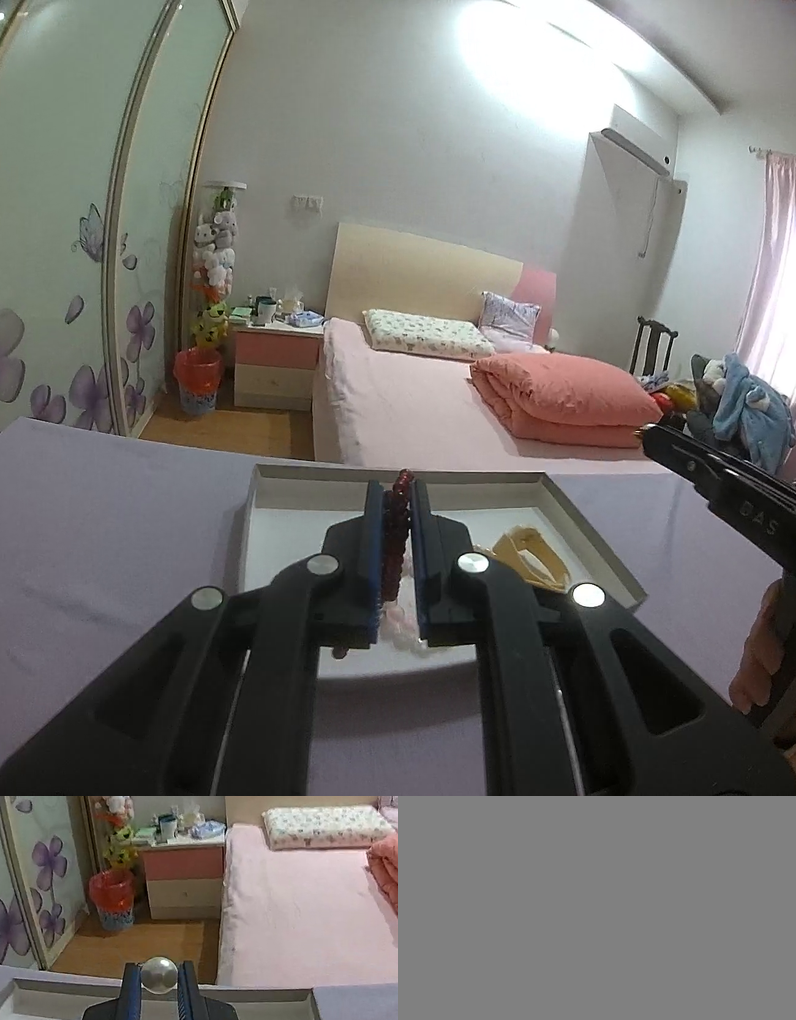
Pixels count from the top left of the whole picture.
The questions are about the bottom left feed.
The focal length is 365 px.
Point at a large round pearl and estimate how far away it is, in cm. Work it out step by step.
Location: (159, 976)
Endpoints: (157, 957), (161, 995)
Apparent size = sqrt((161 - 157)^2 + (995 - 957)^2) = 38 px
True size: about 1.3 cm
Depth = focal length * true size / apparent size = 365 * 1.3 / 38 = 12.5 cm
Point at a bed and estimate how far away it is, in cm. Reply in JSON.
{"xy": [308, 924], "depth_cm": 105.4}
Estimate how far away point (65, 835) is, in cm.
202.7
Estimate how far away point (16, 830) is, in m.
1.547
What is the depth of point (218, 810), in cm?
213.8
